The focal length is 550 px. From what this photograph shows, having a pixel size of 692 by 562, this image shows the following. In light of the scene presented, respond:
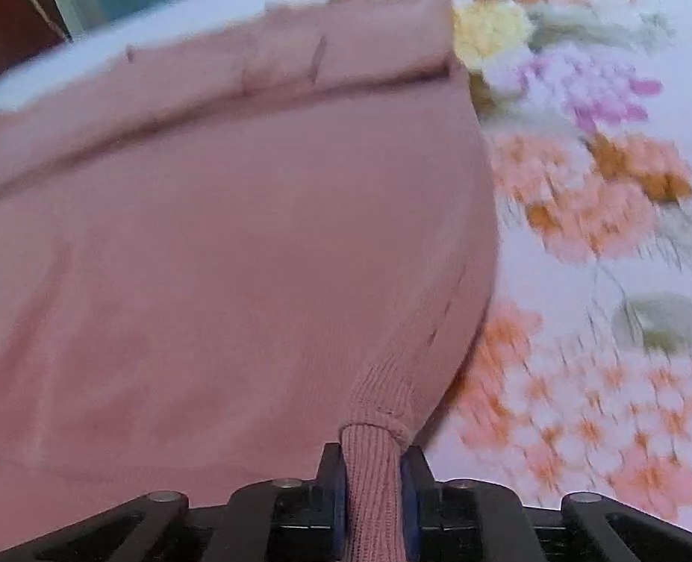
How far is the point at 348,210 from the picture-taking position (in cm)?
27.5

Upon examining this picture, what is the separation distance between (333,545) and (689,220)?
8.83 inches

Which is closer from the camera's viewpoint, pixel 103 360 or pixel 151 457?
pixel 151 457

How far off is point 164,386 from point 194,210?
0.399 feet

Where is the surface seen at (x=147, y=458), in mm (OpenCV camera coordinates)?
(-70, 61, 178)

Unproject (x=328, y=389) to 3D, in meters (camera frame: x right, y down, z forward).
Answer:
(-0.006, 0.038, 0.191)

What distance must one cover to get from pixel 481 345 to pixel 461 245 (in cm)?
5.3

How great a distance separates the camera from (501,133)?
0.980 ft

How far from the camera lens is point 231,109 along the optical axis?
0.392 meters

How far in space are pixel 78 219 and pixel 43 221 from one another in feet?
0.129

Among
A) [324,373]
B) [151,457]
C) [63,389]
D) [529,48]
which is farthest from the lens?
[529,48]

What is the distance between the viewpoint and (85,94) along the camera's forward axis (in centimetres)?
52.4

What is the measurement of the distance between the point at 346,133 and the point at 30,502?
0.259 metres

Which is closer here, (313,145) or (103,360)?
(103,360)

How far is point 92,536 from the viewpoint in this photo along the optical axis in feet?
0.242

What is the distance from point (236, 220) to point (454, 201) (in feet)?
0.374

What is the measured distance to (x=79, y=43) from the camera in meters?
0.712

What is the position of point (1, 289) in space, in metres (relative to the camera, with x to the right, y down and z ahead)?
(-0.224, 0.002, 0.311)

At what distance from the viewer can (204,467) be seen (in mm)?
169

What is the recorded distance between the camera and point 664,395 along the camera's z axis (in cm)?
17.1

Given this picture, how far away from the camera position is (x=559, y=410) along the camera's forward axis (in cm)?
17.7

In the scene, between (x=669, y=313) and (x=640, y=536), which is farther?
(x=669, y=313)

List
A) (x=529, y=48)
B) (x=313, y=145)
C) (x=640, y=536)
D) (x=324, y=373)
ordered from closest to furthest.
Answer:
(x=640, y=536), (x=324, y=373), (x=313, y=145), (x=529, y=48)
